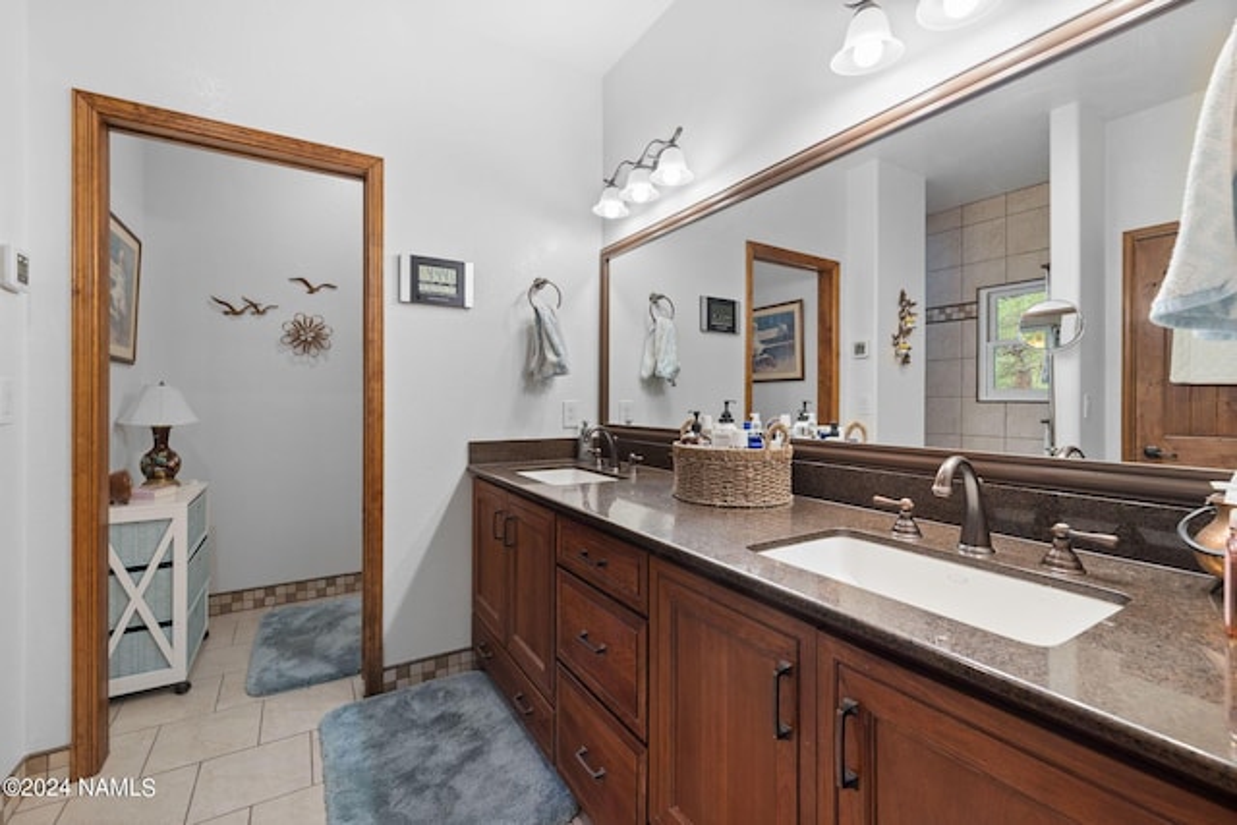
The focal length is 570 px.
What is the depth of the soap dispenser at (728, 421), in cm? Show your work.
Endpoints: (726, 399), (730, 448)
True span: about 13.6 cm
Apparent span = sqrt((730 - 726)^2 + (448 - 399)^2) = 49 px
Depth = focal length * true span / apparent span = 570 * 13.6 / 49 = 158.2 cm
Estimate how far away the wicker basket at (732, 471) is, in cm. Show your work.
Endpoints: (673, 466), (792, 466)
True span: about 31.5 cm
Apparent span = 792 - 673 = 119 px
Depth = focal length * true span / apparent span = 570 * 31.5 / 119 = 150.9 cm
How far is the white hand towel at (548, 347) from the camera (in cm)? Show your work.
Endpoints: (548, 305), (548, 381)
True span: about 32.6 cm
Apparent span = 381 - 305 = 76 px
Depth = focal length * true span / apparent span = 570 * 32.6 / 76 = 244.5 cm
